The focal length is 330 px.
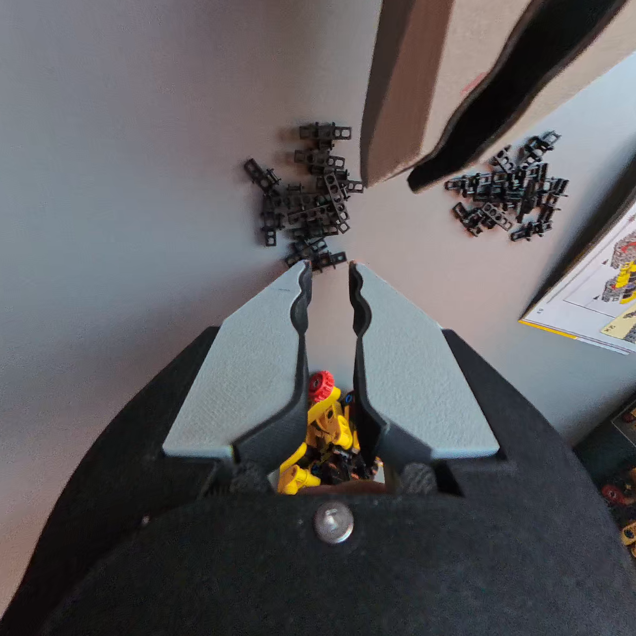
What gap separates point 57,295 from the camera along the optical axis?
15.3 centimetres

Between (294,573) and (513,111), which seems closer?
(294,573)

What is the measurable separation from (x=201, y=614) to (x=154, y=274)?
0.137 m

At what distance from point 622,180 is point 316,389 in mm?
192

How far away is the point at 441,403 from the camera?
2.90 inches

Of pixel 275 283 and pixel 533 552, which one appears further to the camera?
pixel 275 283

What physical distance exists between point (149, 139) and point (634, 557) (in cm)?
34.1

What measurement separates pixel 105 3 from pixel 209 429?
0.138 m

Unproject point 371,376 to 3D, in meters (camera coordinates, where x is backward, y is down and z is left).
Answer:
(-0.080, 0.014, -0.013)

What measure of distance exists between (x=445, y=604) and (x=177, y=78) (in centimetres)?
15.8

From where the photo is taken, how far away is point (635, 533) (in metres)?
0.204

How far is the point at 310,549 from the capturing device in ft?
0.162

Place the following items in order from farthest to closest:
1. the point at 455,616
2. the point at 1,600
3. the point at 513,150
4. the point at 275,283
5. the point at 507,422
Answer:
the point at 1,600 → the point at 513,150 → the point at 275,283 → the point at 507,422 → the point at 455,616

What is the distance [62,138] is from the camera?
121 mm

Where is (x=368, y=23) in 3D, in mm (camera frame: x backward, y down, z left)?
(-112, -109, -19)

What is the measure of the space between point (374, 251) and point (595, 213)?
0.119 metres

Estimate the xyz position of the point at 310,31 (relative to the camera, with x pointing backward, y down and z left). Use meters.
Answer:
(-0.111, -0.104, 0.002)

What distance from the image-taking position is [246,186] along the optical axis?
0.137 metres

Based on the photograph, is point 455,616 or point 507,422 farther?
point 507,422

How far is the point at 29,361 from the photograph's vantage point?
0.170 metres

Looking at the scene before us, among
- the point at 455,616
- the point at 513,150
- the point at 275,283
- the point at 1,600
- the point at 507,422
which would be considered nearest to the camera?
the point at 455,616

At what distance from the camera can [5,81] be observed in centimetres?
11.1

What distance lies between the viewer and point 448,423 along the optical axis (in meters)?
0.070
